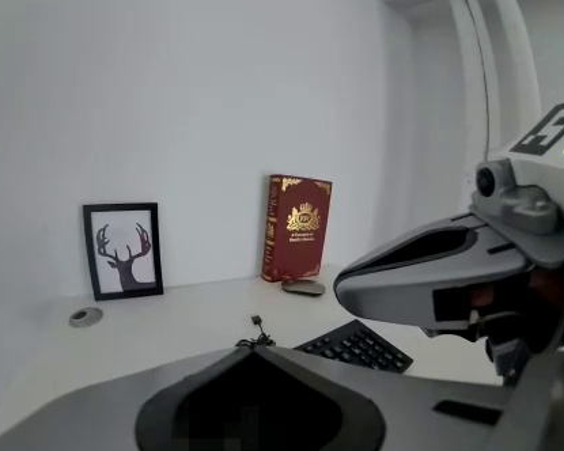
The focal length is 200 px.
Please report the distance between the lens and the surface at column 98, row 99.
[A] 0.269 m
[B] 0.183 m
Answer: A
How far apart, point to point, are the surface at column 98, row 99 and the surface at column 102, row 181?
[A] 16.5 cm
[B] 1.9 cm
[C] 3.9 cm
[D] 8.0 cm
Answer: A
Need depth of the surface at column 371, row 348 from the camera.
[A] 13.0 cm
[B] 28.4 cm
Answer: B
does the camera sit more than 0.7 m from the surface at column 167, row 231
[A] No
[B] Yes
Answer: A
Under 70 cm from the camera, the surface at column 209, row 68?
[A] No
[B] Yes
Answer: B
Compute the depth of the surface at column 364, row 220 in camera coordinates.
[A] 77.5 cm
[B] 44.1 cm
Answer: A
